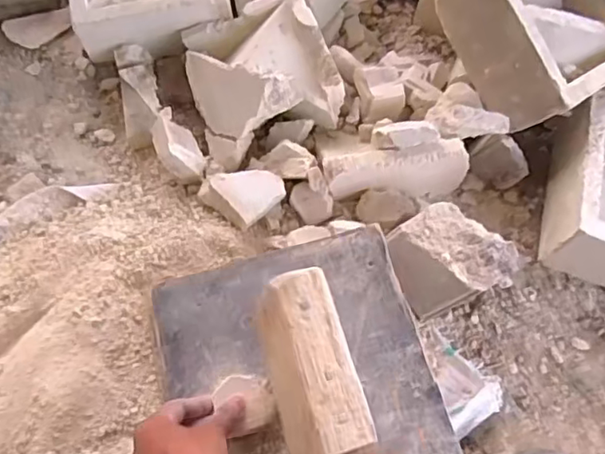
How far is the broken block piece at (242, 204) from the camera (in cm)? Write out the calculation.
Endpoints: (197, 195), (285, 195)
Actual size ≈ 10.2 cm
Size in the image = 285 - 197 = 88 px
Focal length ≈ 600 px
Distance = focal length × actual size / size in the image = 600 × 10.2 / 88 = 69.5 cm
